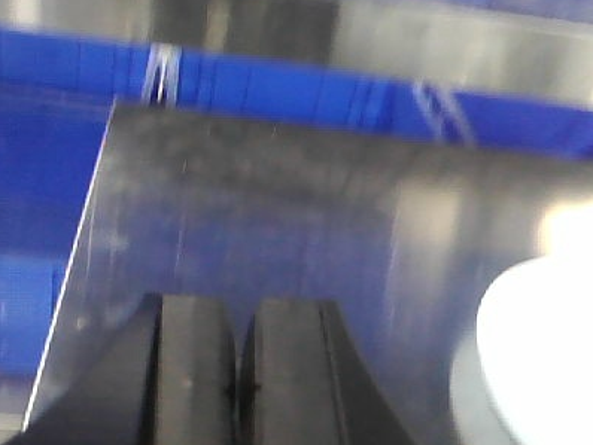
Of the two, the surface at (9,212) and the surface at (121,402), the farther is the surface at (9,212).
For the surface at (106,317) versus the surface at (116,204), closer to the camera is the surface at (106,317).
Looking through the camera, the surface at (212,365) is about 10.2 centimetres away.
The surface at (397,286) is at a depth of 44.5 centimetres.
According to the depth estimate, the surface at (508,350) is 41.0 centimetres from the camera.
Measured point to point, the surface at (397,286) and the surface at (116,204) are 17.7 centimetres apart.
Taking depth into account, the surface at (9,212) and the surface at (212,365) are 103.0 centimetres apart.
